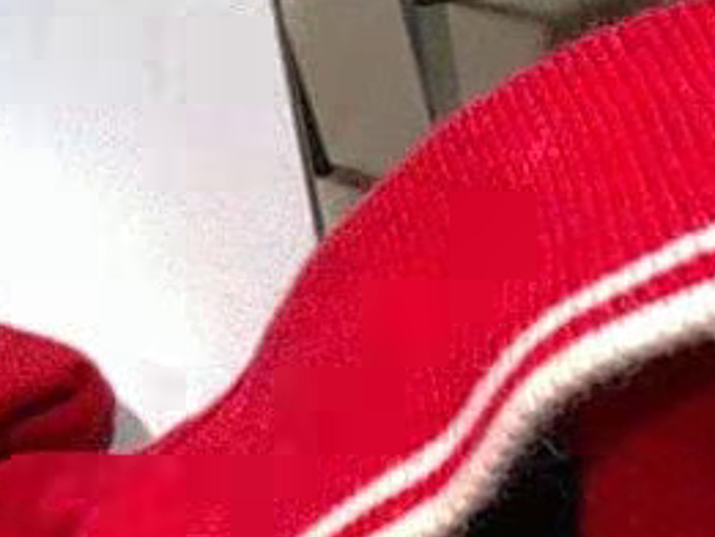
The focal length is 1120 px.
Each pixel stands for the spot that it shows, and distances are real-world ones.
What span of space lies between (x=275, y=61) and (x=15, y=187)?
0.299 feet

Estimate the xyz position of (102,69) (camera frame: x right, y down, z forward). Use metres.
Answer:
(-0.083, -0.065, 0.404)

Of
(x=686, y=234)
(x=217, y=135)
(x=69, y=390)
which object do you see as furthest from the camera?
(x=217, y=135)

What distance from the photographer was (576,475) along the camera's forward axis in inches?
2.57

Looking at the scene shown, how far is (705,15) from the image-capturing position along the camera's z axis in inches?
2.74

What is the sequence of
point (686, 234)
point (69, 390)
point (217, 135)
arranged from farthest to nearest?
point (217, 135), point (69, 390), point (686, 234)

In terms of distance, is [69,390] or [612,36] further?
[69,390]

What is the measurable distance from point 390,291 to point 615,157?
19 millimetres

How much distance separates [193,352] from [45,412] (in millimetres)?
54

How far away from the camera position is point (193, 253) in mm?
336

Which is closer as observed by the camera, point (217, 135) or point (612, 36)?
point (612, 36)

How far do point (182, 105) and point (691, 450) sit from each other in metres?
0.335

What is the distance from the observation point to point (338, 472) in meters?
0.073

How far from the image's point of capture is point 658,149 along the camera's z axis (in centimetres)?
6.3

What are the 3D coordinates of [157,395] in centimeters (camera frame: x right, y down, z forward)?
(-5.2, 3.4, 30.3)

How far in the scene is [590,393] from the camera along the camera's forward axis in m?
0.064

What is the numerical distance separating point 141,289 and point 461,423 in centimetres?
27.6

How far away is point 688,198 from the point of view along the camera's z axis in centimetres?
6.0

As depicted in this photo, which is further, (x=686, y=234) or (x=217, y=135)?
(x=217, y=135)

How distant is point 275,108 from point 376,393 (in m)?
0.304

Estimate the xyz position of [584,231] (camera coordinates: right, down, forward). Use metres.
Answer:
(0.013, -0.002, 0.062)

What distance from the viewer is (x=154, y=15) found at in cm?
41.8

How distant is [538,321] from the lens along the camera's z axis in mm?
61
